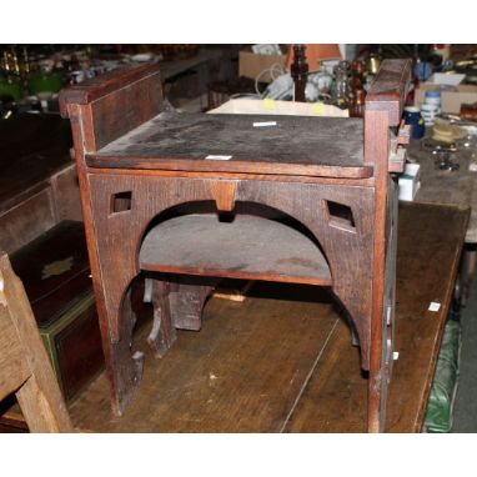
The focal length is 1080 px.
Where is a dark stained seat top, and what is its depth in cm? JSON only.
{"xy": [242, 145], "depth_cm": 176.4}
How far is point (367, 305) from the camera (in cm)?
173.7
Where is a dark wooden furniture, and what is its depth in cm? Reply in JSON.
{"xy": [215, 190], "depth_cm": 169.3}
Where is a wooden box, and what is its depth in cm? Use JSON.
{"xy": [63, 302], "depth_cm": 201.6}
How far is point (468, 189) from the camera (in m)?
2.91
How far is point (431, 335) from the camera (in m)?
2.14
